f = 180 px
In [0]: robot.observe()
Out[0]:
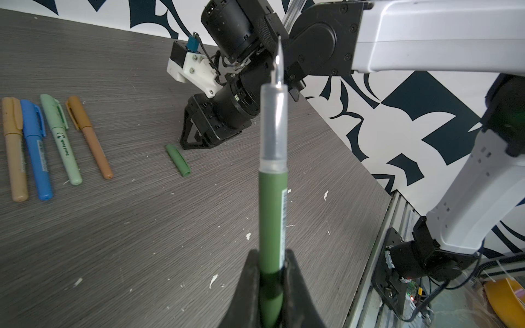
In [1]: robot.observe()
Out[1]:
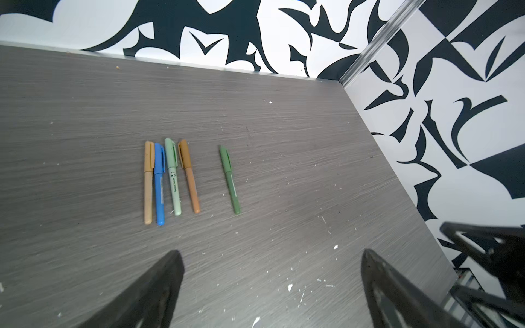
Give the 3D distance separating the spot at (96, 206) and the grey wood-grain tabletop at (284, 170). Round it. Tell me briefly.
Around 35 cm, point to point.

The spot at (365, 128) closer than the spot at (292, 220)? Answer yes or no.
no

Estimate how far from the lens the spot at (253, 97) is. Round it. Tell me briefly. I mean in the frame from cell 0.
Somewhere near 23 cm.

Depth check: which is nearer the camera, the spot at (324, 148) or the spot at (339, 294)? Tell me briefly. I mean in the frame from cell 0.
the spot at (339, 294)

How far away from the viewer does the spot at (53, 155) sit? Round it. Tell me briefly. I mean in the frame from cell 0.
23 cm or so.

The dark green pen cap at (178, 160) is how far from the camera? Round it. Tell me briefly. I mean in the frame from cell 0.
Depth: 30 cm.

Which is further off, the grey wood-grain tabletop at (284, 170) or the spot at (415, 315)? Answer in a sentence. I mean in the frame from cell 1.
I'd go with the grey wood-grain tabletop at (284, 170).

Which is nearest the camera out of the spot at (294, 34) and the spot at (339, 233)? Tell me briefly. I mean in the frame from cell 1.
Going with the spot at (339, 233).

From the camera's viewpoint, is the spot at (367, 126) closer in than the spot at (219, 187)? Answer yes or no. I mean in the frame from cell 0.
no

